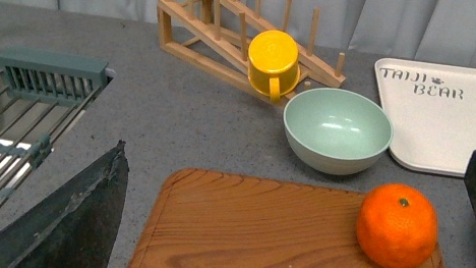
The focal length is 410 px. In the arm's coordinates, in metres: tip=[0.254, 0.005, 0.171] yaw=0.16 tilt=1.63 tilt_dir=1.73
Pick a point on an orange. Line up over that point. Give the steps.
Orange: at (397, 218)
Where the gripper would land: below the picture
Offset right in the picture ≈ 0.124 m
Offset up in the picture ≈ 0.188 m
Picture right, in the arm's axes = (cos(yaw), sin(yaw)) = (cos(0.16), sin(0.16)) = (0.987, 0.159)
Picture up, in the arm's axes = (-sin(yaw), cos(yaw)) = (-0.159, 0.987)
Move = offset right * picture right + offset up * picture up = 0.124 * (0.987, 0.159) + 0.188 * (-0.159, 0.987) = (0.092, 0.205) m
Goal = tip + move = (0.254, 0.005) + (0.092, 0.205) = (0.346, 0.210) m
Distance to move = sqrt(0.092^2 + 0.205^2) = 0.225 m
Lined up before moving (within 0.02 m)? 0.225 >= 0.02, so no
